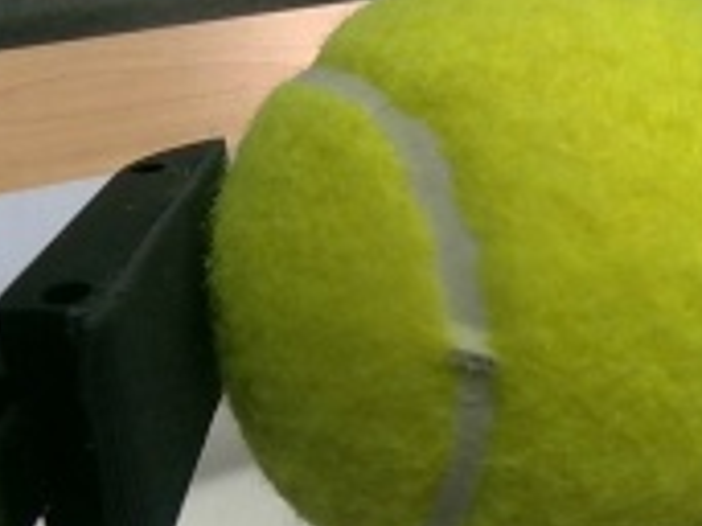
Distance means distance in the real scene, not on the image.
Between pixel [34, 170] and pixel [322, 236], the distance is 12in.
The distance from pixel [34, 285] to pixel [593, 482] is 2in.
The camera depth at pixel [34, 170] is 14in.
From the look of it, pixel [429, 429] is 3in from the camera.
